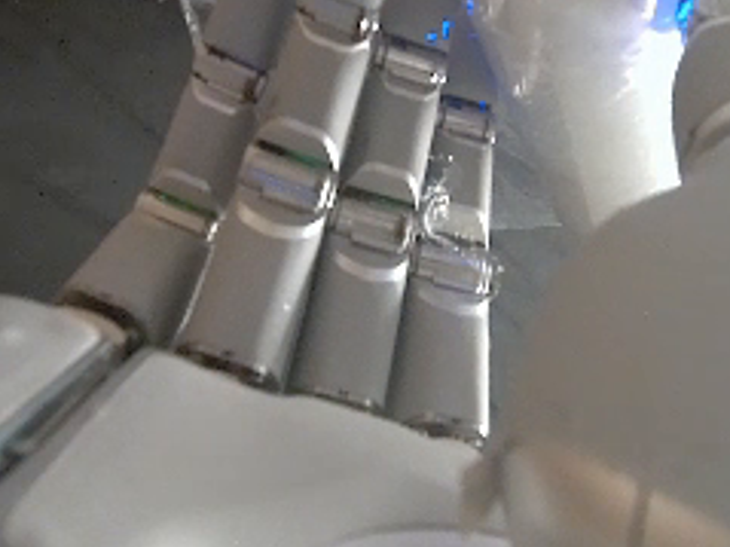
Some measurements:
farther of pixel column 142, row 123 and pixel column 358, row 203	Pixel column 142, row 123.
range to pixel column 154, row 129	0.59 m.
pixel column 401, row 84 distance from lens	0.11 m.
real distance pixel column 358, row 203 to pixel column 74, row 74	0.52 m.
lens-to-pixel column 53, row 212 distance	0.53 m.
distance camera to pixel column 13, row 242	0.52 m.
pixel column 74, row 74 depth value	0.56 m.
